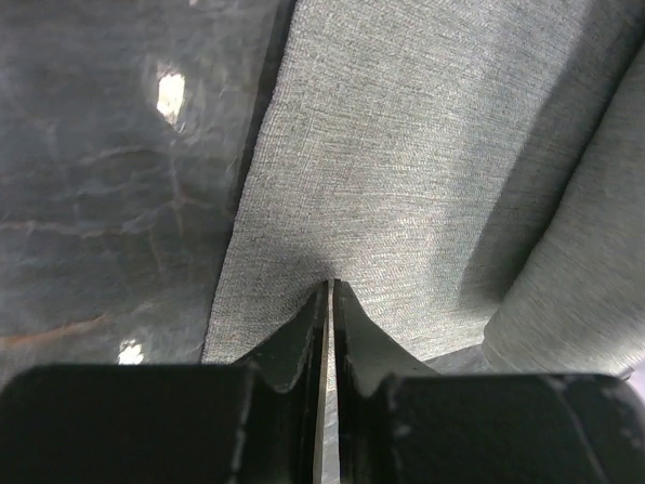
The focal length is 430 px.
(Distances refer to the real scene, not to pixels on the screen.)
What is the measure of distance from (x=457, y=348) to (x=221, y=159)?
6.93 inches

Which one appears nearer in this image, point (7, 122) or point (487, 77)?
point (7, 122)

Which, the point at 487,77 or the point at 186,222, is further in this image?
the point at 487,77

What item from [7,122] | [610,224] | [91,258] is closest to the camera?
[7,122]

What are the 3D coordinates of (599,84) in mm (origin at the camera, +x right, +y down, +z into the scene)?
(123, -70, 182)

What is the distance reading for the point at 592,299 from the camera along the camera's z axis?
17.3 centimetres

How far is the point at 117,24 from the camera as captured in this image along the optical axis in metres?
0.084

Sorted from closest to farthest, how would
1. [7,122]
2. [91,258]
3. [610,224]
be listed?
1. [7,122]
2. [91,258]
3. [610,224]

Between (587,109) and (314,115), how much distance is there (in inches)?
5.62

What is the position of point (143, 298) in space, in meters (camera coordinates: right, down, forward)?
(-0.048, 0.015, 0.115)

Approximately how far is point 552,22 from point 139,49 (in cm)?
14.3

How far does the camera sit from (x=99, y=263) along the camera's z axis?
4.09 inches

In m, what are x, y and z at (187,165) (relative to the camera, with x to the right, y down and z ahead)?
(-0.033, -0.019, 0.105)

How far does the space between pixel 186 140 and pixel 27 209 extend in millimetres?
36

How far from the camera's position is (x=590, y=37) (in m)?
0.165

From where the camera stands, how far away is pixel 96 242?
10.1 cm

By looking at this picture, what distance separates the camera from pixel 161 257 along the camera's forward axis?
0.112 metres

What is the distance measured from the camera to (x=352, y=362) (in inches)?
3.23

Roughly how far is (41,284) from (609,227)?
0.196m

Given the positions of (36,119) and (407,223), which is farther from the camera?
(407,223)

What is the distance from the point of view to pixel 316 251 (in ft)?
0.463

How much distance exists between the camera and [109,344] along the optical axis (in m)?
0.116
